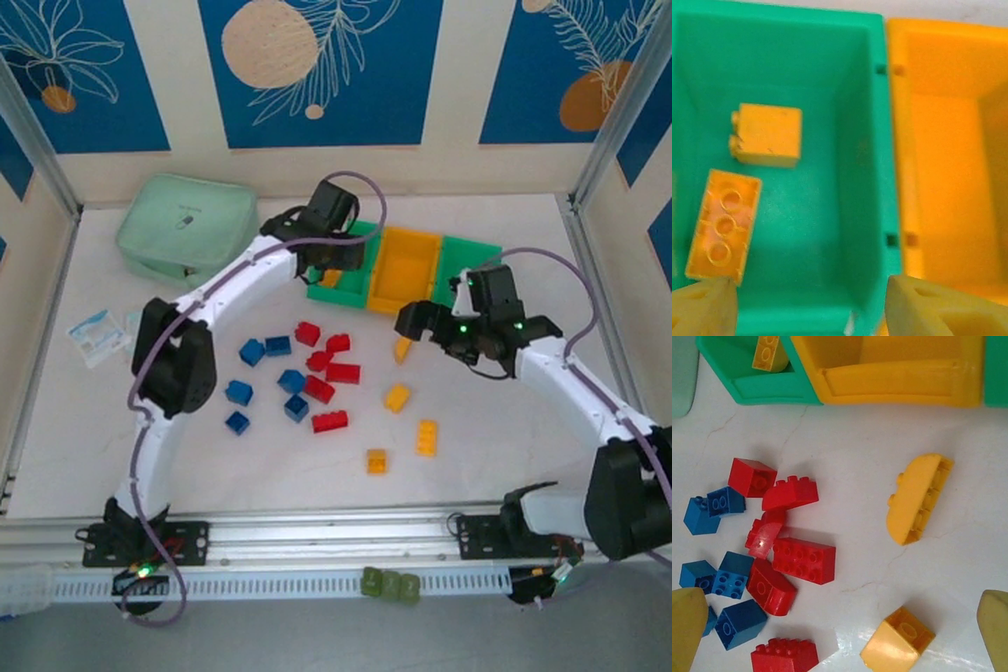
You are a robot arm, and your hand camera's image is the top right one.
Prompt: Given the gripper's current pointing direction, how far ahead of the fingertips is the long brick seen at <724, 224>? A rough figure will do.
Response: 10 cm

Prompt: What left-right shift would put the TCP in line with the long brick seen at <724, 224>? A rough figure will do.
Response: left by 5 cm

